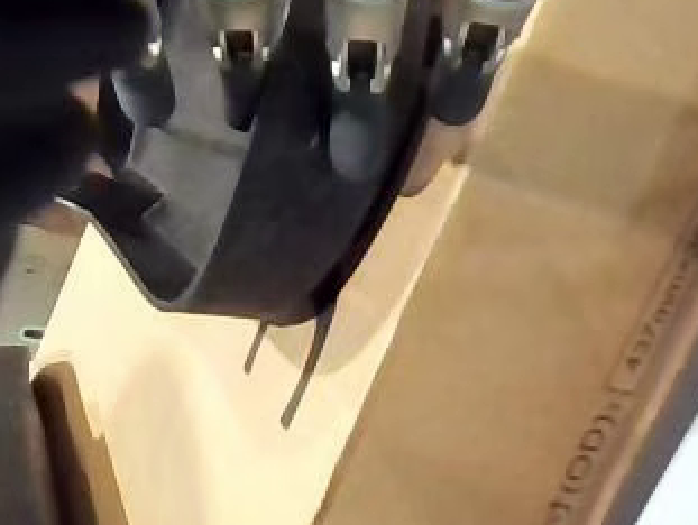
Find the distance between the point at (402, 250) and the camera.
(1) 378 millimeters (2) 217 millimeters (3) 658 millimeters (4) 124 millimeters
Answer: 2
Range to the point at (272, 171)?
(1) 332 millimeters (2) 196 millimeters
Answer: 2
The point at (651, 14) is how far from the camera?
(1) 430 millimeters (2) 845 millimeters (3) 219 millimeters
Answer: 3
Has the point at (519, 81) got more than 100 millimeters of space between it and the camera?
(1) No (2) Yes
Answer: 2
